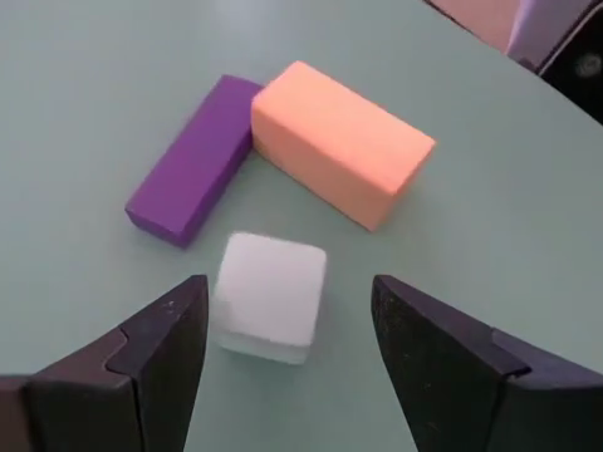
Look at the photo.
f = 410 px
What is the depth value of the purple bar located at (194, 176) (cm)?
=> Estimated at 14.9 centimetres.
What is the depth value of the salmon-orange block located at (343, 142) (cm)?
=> Estimated at 13.6 centimetres.
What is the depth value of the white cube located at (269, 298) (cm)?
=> Estimated at 11.1 centimetres.
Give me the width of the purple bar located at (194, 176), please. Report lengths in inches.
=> Probably around 1.0 inches.
